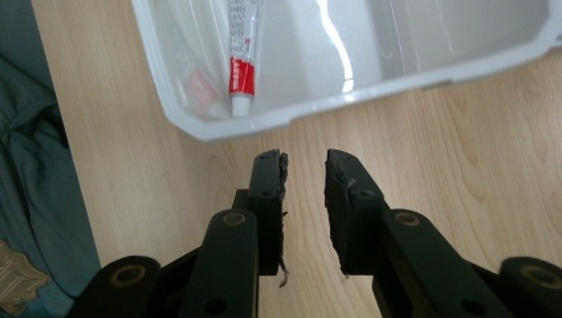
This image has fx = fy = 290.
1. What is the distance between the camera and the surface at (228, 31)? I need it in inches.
9.8
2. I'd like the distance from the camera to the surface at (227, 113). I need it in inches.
10.0
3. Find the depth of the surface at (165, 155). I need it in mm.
258
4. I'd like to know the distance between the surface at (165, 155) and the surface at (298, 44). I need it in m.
0.153
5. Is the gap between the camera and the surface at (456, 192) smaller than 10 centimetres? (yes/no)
no
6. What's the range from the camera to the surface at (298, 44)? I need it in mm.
248
